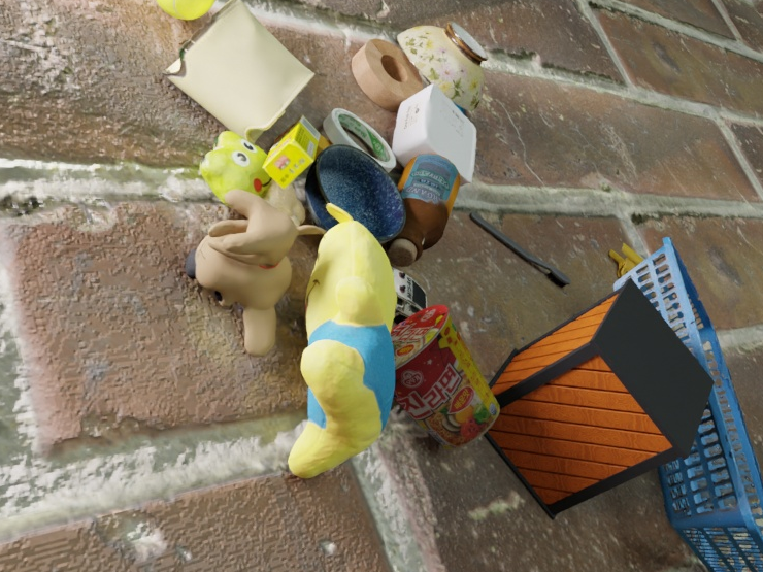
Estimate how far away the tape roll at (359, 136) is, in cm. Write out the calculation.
Edge pixels: (323, 121), (396, 159)
Real span ≈ 9.2 cm
Span in the image = sqrt((396 - 323)^2 + (159 - 121)^2) = 82 px
Focal length ≈ 950 px
Distance = focal length * real span / span in the image = 950 * 9.2 / 82 = 106.6 cm
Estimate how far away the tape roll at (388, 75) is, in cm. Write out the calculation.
Edge pixels: (362, 45), (407, 98)
Real span ≈ 8.7 cm
Span in the image = sqrt((407 - 362)^2 + (98 - 45)^2) = 70 px
Distance = focal length * real span / span in the image = 950 * 8.7 / 70 = 118.1 cm
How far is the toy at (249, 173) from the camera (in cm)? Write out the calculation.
Edge pixels: (204, 154), (304, 220)
Real span ≈ 11.4 cm
Span in the image = sqrt((304 - 204)^2 + (220 - 154)^2) = 120 px
Distance = focal length * real span / span in the image = 950 * 11.4 / 120 = 90.2 cm
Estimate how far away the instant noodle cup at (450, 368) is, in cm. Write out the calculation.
Edge pixels: (402, 320), (468, 442)
Real span ≈ 13.2 cm
Span in the image = sqrt((468 - 402)^2 + (442 - 320)^2) = 139 px
Distance = focal length * real span / span in the image = 950 * 13.2 / 139 = 90.2 cm
